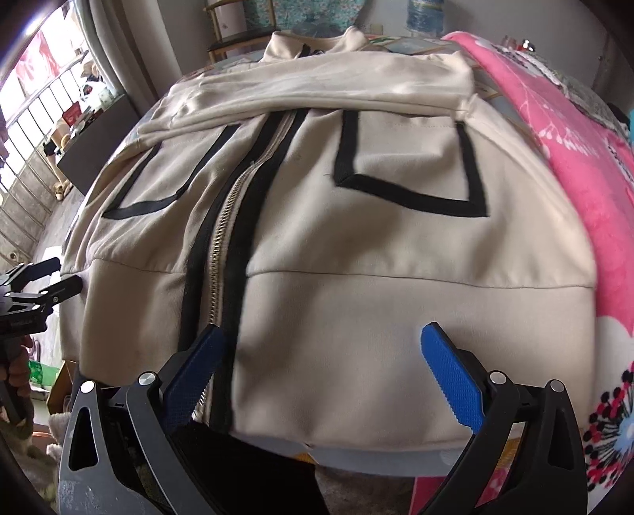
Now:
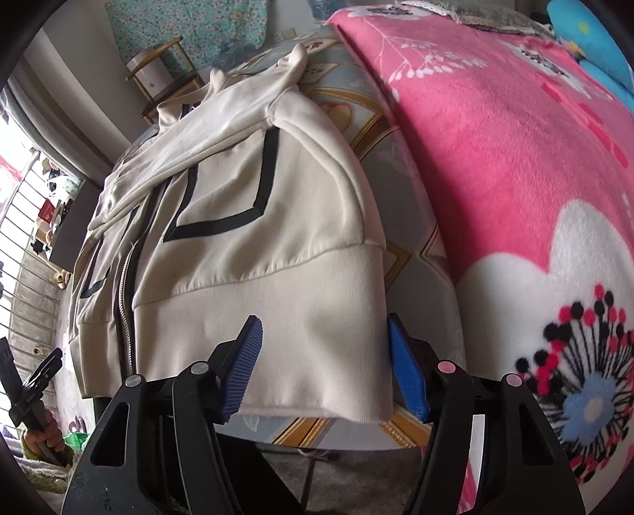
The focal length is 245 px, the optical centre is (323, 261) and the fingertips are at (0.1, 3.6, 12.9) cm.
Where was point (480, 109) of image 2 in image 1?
[611, 203]
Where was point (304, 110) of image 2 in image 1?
[510, 128]
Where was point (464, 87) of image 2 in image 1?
[599, 177]
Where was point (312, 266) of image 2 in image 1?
[559, 295]
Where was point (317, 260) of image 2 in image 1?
[564, 291]
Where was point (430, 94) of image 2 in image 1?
[578, 169]
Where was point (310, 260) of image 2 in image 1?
[557, 288]
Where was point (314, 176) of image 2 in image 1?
[527, 198]
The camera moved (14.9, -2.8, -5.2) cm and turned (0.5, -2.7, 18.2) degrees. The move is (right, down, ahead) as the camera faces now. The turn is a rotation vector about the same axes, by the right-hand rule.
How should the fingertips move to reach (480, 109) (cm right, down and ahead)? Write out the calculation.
Match in image 1: (611, 203)
Lens distortion: too large to triangulate
Depth by eye: about 14.9 cm
Right of the camera: about 13.7 cm
Down from the camera: about -13.2 cm
Offset = (right, down, depth) - fingertips = (13.7, -13.2, 14.9) - (0.1, 3.6, 12.9) = (13.6, -16.8, 2.0) cm
Between the fingers? no
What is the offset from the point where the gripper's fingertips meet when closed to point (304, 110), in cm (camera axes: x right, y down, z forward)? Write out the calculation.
Match in image 1: (510, 128)
Lens distortion: too large to triangulate
Depth by eye: about 19.6 cm
Right of the camera: about -1.7 cm
Down from the camera: about -14.0 cm
Offset = (right, down, depth) - fingertips = (-1.7, -14.0, 19.6) - (0.1, 3.6, 12.9) = (-1.8, -17.6, 6.7) cm
Between the fingers? no
